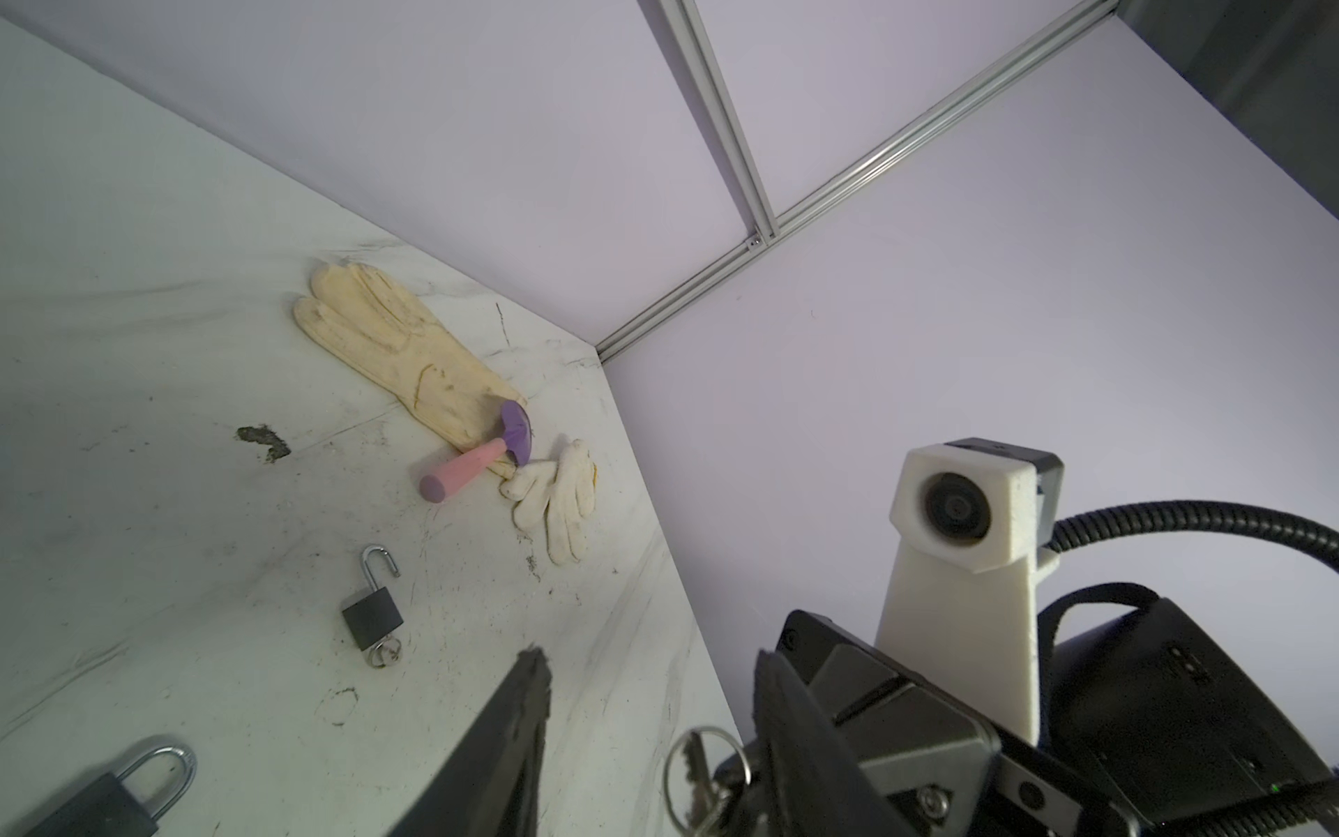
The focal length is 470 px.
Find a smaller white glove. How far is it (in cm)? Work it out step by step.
Location: (555, 486)
Endpoints: (538, 461), (585, 553)
Size in the image = √((585 - 538)² + (553 - 461)²) = 103 px
Actual size ≈ 11.8 cm
Depth = focal length × actual size / size in the image = 470 × 11.8 / 103 = 53.8 cm
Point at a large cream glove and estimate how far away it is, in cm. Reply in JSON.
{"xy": [365, 318], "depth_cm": 43.5}
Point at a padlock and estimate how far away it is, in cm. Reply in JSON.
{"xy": [374, 614], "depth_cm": 32.0}
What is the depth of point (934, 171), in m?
0.77
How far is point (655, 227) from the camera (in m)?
0.74
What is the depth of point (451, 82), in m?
0.46
